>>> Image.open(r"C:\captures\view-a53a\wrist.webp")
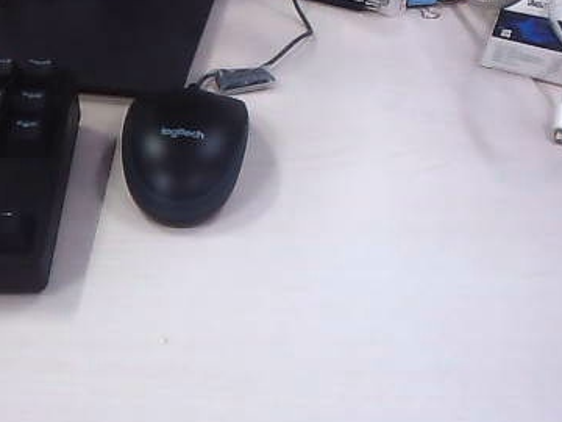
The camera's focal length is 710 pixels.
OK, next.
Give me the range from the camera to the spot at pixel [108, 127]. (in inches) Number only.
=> 15.2
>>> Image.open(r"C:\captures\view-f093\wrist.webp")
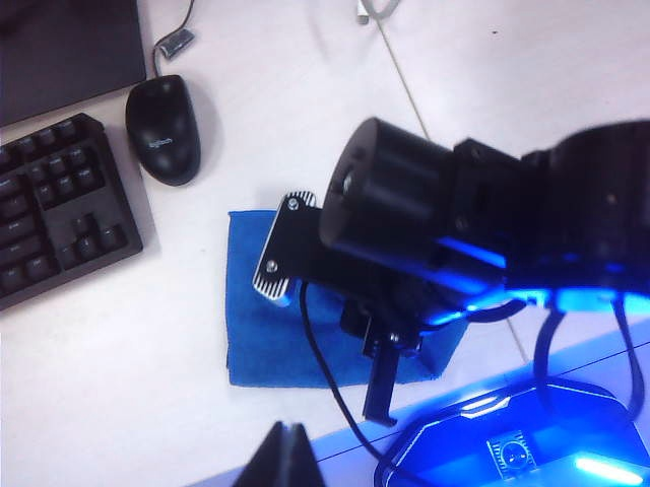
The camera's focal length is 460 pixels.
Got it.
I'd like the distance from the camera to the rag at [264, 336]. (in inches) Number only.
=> 15.2
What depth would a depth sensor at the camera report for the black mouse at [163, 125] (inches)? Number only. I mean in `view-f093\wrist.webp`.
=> 16.2
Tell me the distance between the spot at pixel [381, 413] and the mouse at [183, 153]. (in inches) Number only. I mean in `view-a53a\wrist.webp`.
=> 5.5
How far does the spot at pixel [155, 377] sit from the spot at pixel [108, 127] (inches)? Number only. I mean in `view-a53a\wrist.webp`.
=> 6.9
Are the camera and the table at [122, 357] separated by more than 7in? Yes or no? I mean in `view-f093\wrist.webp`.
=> yes
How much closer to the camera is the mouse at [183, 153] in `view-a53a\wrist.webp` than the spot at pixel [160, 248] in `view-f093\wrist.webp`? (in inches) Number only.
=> 4.2
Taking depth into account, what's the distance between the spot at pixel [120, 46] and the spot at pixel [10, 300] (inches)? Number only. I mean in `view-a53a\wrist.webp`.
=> 8.7
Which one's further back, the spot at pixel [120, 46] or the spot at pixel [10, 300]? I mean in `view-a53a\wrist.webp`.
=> spot at pixel [120, 46]
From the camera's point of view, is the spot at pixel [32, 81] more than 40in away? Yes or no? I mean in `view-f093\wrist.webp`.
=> no
